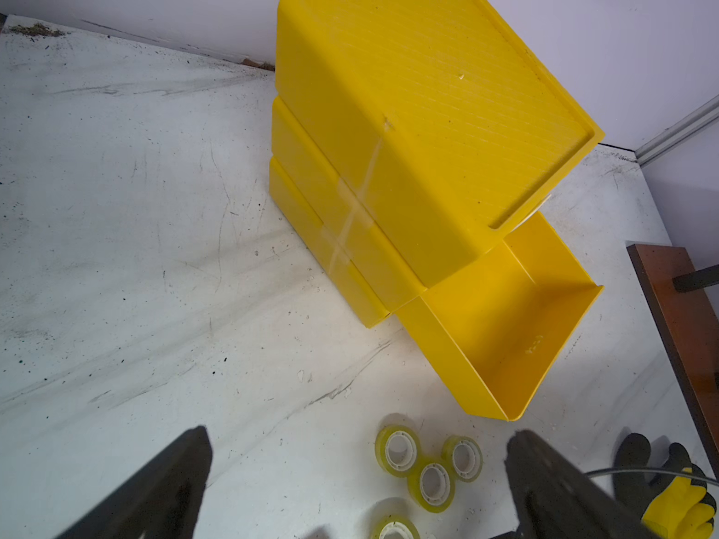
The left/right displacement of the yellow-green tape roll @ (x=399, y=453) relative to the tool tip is 40 millimetres right.
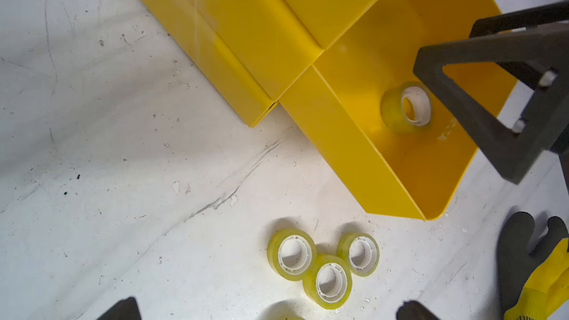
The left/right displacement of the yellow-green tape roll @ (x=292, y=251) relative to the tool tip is 22 millimetres right.
